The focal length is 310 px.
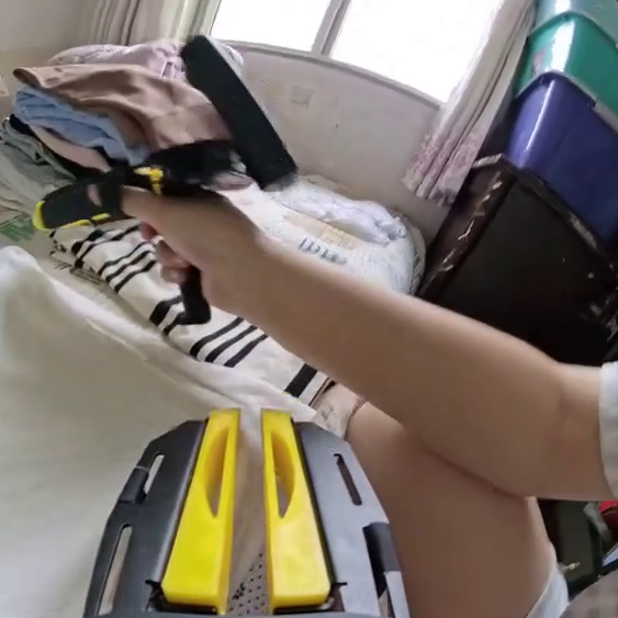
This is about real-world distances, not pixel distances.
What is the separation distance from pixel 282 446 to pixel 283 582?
0.048 metres

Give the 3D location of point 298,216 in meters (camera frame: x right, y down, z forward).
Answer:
(-0.020, -0.213, 0.713)

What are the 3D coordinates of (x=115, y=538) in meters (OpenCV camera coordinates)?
(-0.046, 0.053, 0.049)

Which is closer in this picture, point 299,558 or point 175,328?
point 299,558

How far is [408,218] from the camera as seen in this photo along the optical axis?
4.636ft

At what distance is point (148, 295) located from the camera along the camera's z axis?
28.2 cm

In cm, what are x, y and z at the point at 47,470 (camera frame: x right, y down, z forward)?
(-13.9, 7.7, 10.7)

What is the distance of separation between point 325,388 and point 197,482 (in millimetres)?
214

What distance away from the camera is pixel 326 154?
1458 mm

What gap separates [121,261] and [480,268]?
0.877 metres

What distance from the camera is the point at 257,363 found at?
0.858 ft

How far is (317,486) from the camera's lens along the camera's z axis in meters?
0.076

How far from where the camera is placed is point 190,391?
205 mm

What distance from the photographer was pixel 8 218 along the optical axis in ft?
1.137

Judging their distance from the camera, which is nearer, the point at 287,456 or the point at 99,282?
the point at 287,456

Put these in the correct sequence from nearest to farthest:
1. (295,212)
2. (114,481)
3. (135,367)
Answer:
(114,481)
(135,367)
(295,212)

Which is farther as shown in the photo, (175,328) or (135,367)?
(175,328)

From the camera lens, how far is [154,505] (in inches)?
2.38

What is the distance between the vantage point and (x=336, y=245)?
64.4 cm

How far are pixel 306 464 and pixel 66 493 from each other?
13.2 centimetres

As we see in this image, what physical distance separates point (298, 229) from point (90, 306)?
0.445 metres

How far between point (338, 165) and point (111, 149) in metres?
1.254

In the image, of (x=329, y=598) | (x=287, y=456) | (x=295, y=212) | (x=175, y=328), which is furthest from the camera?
(x=295, y=212)
